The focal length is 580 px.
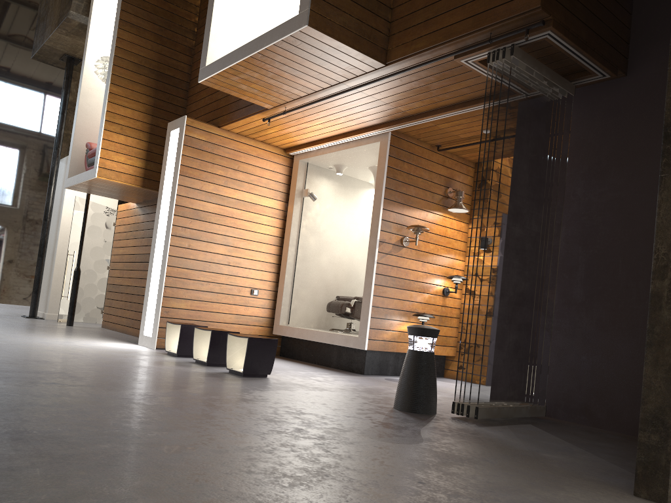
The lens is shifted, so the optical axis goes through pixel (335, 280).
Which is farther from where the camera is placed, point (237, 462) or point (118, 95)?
point (118, 95)

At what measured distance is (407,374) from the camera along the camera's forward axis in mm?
4632

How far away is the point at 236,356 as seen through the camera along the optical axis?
594cm

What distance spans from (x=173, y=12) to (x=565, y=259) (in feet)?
22.5

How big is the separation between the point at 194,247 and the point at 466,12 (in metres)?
4.57

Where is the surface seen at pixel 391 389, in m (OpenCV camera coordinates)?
(0.58, 1.13, 6.01)

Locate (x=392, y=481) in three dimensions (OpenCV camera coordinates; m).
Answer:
(0.25, 0.87, 2.52)

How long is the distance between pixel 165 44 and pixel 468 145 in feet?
15.7

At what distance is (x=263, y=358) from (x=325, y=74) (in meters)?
2.89

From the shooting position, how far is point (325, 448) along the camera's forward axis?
300 centimetres

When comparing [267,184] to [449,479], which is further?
[267,184]

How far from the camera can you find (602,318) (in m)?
4.98

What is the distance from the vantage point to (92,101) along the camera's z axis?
941cm

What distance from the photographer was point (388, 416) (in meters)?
4.26

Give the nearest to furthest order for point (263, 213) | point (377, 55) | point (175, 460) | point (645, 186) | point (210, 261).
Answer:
point (175, 460) < point (645, 186) < point (377, 55) < point (210, 261) < point (263, 213)

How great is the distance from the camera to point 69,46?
35.2 feet

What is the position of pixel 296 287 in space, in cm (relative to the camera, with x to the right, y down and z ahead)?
(-58, 11, 861)

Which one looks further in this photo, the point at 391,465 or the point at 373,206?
the point at 373,206

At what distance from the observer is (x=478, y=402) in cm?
445

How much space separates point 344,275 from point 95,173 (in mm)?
3907

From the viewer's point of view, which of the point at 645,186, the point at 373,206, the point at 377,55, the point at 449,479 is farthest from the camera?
the point at 373,206

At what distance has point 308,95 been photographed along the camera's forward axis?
6383 millimetres

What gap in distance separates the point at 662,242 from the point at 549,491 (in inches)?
51.1
